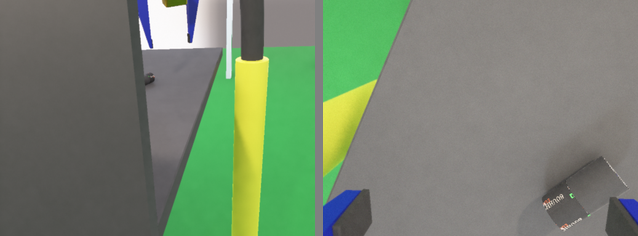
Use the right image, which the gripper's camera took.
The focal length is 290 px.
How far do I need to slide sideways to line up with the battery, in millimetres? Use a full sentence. The lateral move that lines the hand up with the battery is 59 millimetres to the right.
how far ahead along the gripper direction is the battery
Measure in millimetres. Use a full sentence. The fingertips would draw even with the battery after a forward move of 73 millimetres.
